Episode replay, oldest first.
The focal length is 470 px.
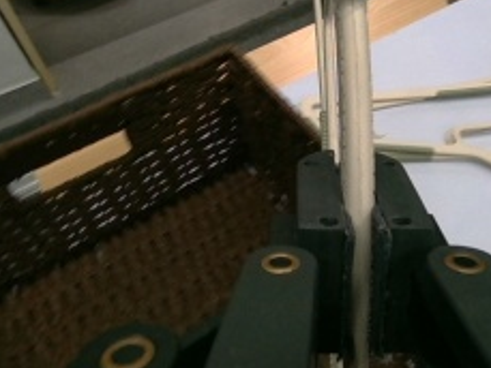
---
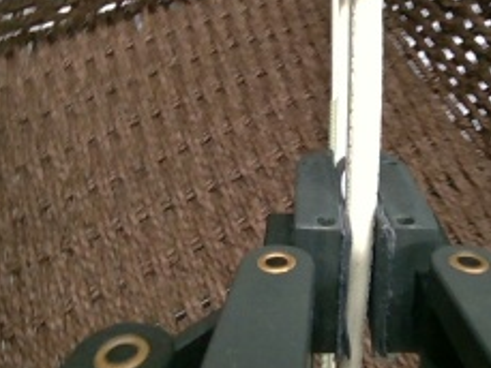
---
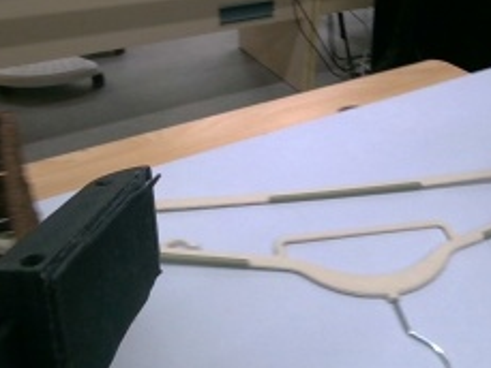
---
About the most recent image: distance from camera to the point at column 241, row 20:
159 centimetres
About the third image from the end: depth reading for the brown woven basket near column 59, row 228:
36 centimetres
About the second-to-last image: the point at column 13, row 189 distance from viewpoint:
24 centimetres
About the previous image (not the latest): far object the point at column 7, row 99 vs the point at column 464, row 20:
the point at column 7, row 99
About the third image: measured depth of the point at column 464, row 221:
40 centimetres
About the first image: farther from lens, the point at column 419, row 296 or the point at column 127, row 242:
the point at column 127, row 242
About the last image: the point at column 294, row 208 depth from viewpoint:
42 centimetres
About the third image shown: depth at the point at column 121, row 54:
219 centimetres
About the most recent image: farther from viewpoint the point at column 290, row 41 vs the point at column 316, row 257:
the point at column 290, row 41
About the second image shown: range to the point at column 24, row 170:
24 centimetres
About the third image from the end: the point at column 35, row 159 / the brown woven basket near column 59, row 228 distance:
7 centimetres
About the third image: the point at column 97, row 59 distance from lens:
215 centimetres
